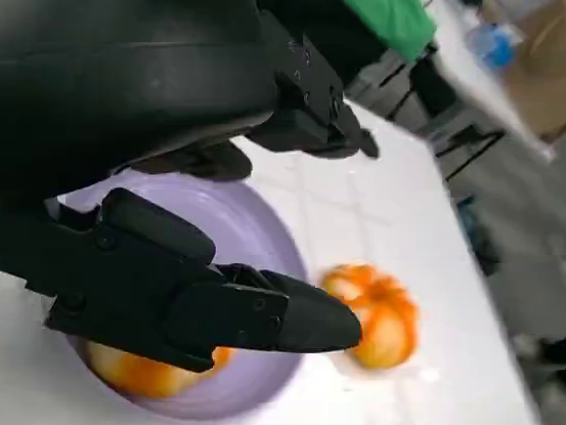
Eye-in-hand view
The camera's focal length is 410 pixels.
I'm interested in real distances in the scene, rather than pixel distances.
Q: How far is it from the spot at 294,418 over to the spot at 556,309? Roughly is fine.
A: 2802 millimeters
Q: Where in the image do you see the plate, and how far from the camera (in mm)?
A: 249,234, 353 millimeters
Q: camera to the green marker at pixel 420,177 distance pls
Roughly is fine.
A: no green marker visible
